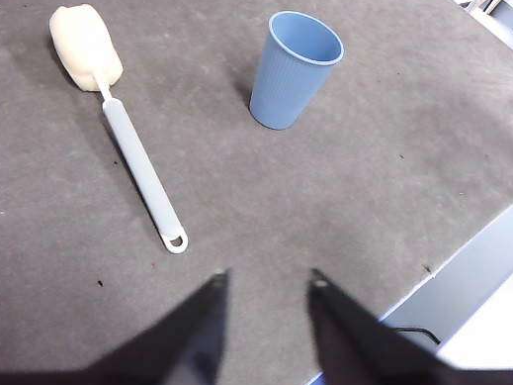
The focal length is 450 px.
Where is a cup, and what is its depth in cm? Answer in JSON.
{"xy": [289, 78], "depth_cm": 45.4}
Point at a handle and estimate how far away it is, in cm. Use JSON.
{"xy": [173, 235], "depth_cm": 38.3}
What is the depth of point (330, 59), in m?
0.485
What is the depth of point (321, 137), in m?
0.542
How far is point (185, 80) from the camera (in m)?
0.524
